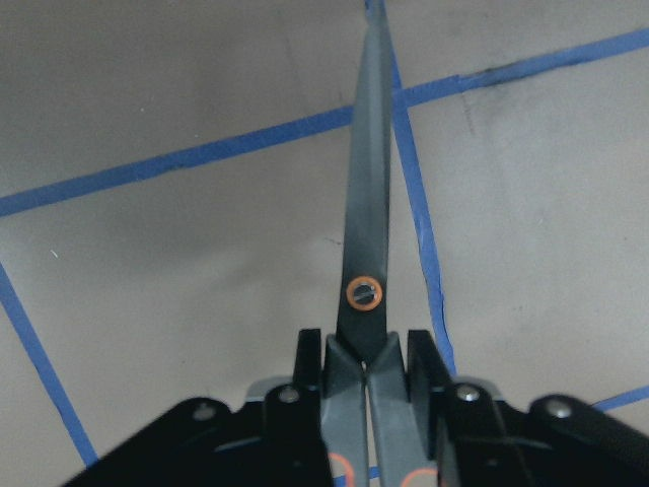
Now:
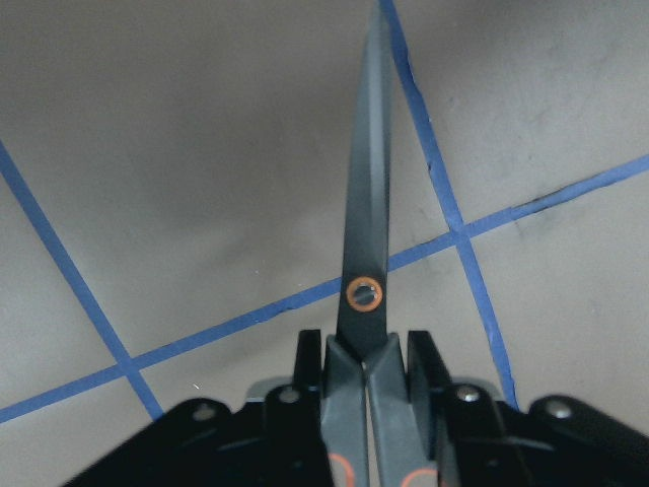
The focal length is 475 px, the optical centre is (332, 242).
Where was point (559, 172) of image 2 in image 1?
[517, 40]
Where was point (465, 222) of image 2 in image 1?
[404, 86]
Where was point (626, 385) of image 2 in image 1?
[570, 318]
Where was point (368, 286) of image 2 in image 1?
moved
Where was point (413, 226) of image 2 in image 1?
[341, 80]
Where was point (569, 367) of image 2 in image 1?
[508, 288]
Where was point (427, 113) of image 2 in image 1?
out of view
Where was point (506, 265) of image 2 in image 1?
[447, 148]
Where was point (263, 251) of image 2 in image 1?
[152, 83]
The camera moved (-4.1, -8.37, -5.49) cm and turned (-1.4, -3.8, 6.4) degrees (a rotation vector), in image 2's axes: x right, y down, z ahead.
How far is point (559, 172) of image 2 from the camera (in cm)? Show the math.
In image 1: (517, 40)
Lens distortion: small
Without the rotation = (517, 40) rotated by (1.4, 3.8, -6.4) degrees = (531, -2)
Parallax in y = -2 − 172 = -174 px
Pixels from centre = -2 − 242 = -244 px
Depth = (focal length × move down − pixels from centre × move ahead) ÷ parallax = (475 × (-8.37) − (-244) × (-5.49)) ÷ (-174) = (-3975.75 − 1339.56) ÷ (-174) = -5315.31 ÷ (-174) = 30.5 cm
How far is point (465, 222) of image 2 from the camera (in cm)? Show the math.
In image 1: (404, 86)
Lens distortion: small
Without the rotation = (404, 86) rotated by (1.4, 3.8, -6.4) degrees = (418, 62)
Parallax in y = 62 − 222 = -160 px
Pixels from centre = 62 − 242 = -180 px
Depth = (focal length × move down − pixels from centre × move ahead) ÷ parallax = (475 × (-8.37) − (-180) × (-5.49)) ÷ (-160) = (-3975.75 − 988.2) ÷ (-160) = -4963.95 ÷ (-160) = 31.0 cm
